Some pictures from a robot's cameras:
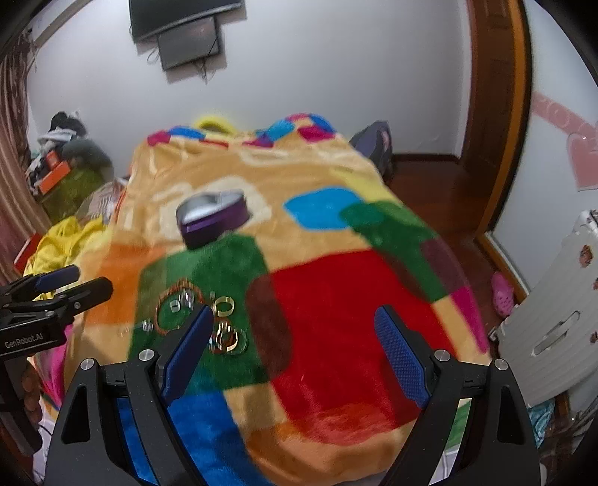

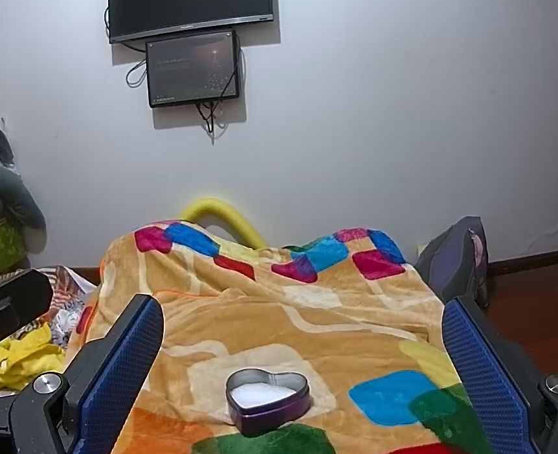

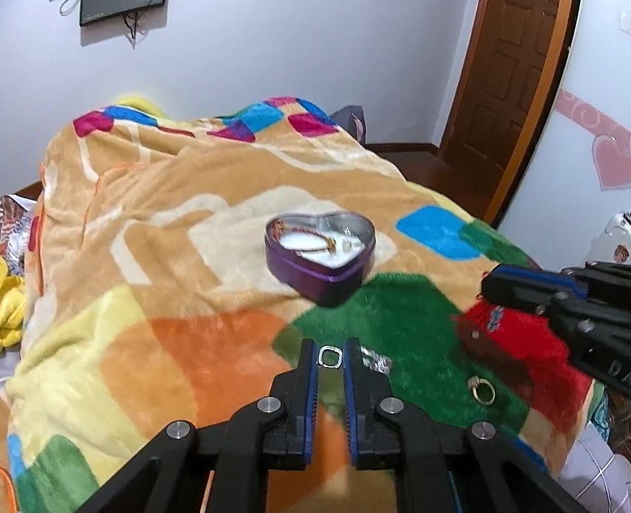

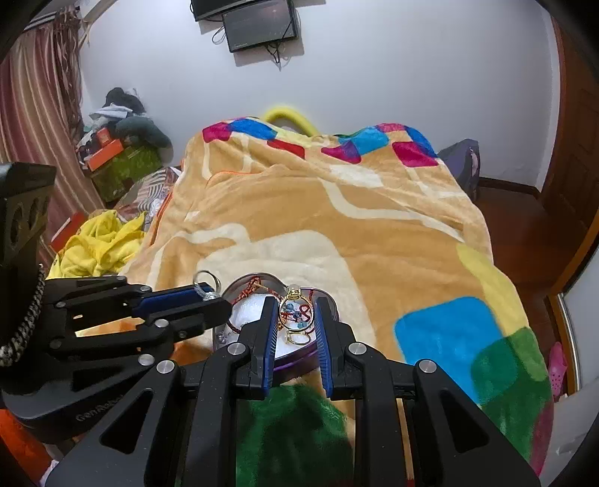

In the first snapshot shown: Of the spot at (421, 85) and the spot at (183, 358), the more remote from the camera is the spot at (421, 85).
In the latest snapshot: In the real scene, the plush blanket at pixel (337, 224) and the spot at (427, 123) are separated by 134 centimeters, point to point.
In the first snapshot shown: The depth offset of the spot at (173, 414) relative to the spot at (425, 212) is -109 centimeters.
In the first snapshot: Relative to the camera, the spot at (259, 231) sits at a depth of 27 centimeters.
